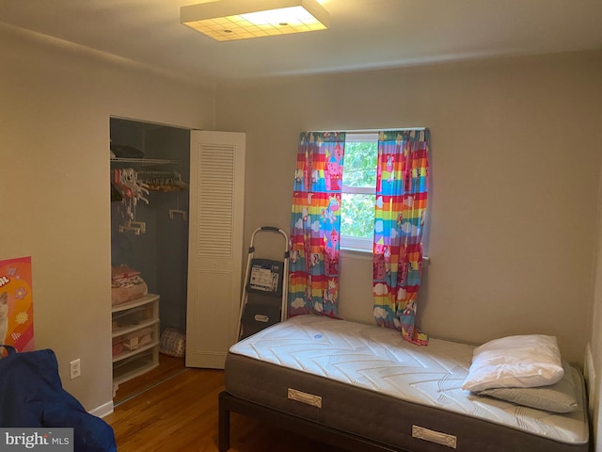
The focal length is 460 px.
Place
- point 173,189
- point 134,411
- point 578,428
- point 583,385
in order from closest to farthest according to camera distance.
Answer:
point 578,428, point 583,385, point 134,411, point 173,189

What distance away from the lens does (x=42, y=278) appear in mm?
2676

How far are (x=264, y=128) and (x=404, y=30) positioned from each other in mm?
1595

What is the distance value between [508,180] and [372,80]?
1.12 meters

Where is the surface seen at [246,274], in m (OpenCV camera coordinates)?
(-0.44, 0.39, 3.73)

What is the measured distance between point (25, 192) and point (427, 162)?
240 cm

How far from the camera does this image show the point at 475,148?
9.52ft

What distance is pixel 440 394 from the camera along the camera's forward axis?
2.32 m

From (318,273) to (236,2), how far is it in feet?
6.75

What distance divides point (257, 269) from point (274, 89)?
1416mm

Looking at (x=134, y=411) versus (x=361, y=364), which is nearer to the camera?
(x=361, y=364)

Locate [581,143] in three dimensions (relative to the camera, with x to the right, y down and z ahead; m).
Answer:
(1.59, -0.47, 2.62)

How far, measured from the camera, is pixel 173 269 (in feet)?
14.2

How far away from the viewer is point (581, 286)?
8.75 ft

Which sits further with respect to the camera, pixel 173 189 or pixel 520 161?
pixel 173 189

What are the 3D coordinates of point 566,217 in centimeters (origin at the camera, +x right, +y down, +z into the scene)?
(154, -5, 268)

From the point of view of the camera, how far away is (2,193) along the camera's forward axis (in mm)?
2439

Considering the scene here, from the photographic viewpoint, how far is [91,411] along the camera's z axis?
3041 millimetres

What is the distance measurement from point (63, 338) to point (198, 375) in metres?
1.22

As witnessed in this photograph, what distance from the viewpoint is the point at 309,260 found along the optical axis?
11.4ft

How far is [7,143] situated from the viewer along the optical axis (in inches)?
96.4

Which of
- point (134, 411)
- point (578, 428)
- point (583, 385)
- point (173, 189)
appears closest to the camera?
point (578, 428)
